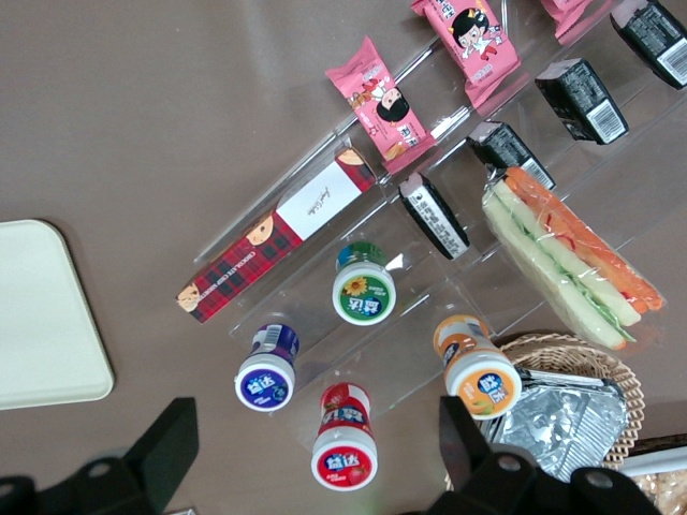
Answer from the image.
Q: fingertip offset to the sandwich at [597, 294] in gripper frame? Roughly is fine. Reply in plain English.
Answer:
Estimate: 181 mm right, 12 mm up and 132 mm forward.
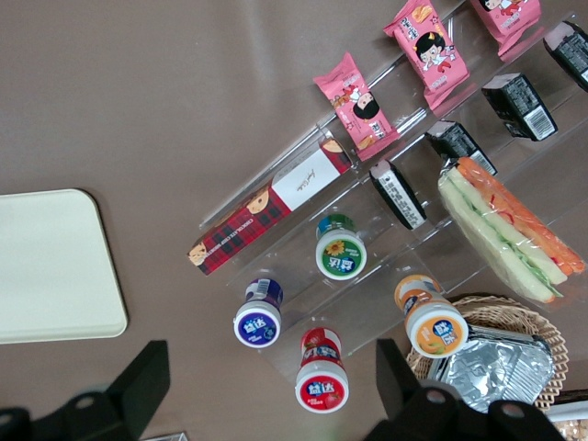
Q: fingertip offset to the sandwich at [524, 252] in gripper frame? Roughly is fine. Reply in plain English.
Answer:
Estimate: 208 mm right, 6 mm up and 157 mm forward.
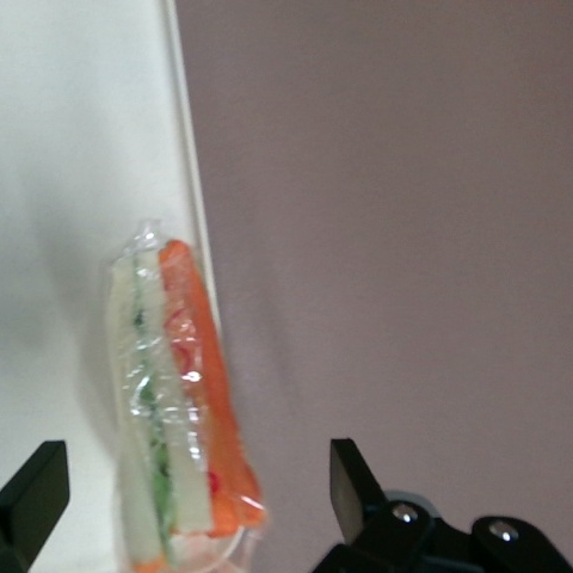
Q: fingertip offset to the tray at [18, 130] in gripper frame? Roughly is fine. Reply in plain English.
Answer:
Estimate: 103 mm left, 124 mm up and 101 mm forward.
